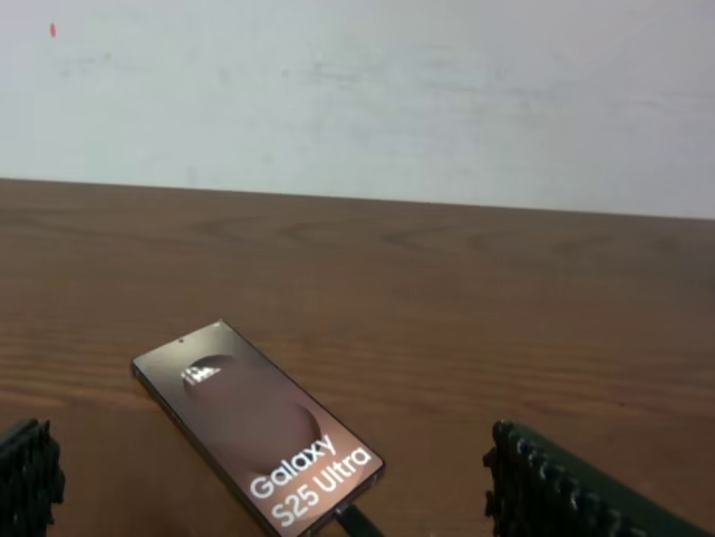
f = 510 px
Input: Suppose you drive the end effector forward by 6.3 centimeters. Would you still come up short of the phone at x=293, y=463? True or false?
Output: True.
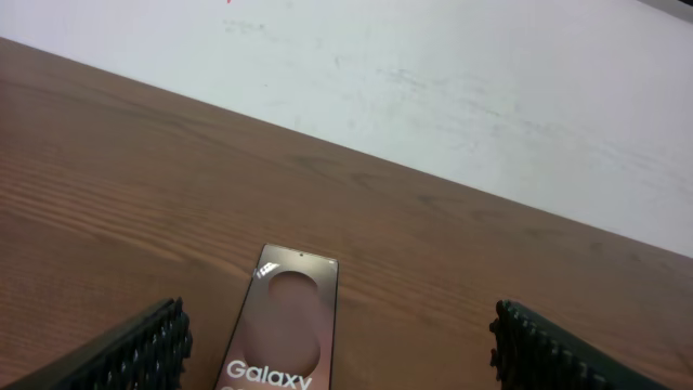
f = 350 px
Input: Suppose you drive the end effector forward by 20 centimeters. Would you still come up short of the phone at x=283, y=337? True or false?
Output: False.
